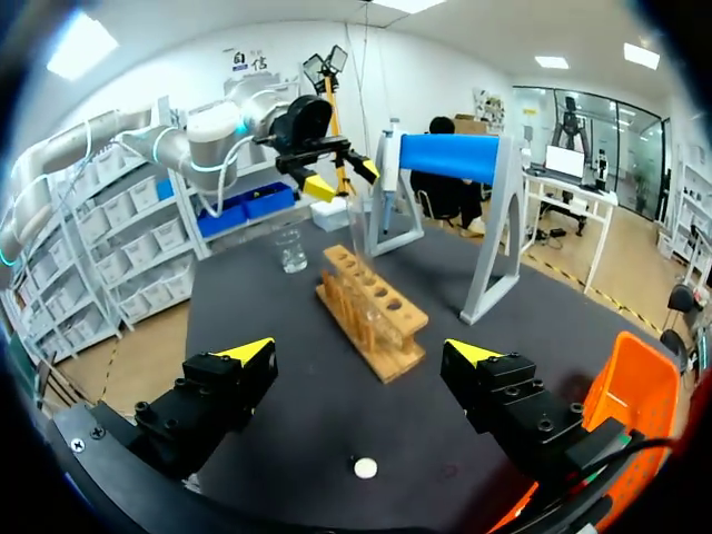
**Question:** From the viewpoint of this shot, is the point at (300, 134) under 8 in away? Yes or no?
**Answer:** no

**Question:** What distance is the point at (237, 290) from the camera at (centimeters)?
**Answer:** 49.9 cm

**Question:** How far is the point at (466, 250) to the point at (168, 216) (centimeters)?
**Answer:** 241.8 cm

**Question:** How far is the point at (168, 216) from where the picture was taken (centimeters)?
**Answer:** 166.4 cm

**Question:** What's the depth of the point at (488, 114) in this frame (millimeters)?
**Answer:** 3416 mm

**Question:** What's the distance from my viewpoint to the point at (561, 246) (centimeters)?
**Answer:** 175.0 cm

